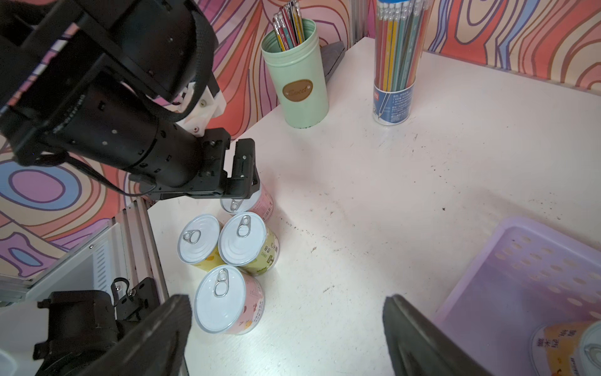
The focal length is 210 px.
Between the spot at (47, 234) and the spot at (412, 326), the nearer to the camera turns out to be the spot at (412, 326).
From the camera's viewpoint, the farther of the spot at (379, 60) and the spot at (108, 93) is the spot at (379, 60).
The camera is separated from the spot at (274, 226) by 14.5 inches.
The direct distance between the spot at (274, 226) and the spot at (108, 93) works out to 10.8 inches.
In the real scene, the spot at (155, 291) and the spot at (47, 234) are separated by 11.7 inches, point to point.
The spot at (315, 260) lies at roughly 12.5 inches from the camera.
